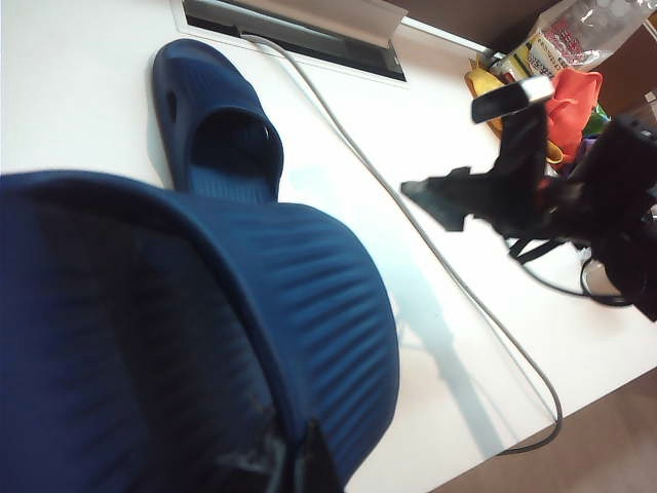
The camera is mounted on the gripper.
Query: From this vantage point, how far off is the slipper near [222, 143]? In centimeters, please.
Result: 48.8
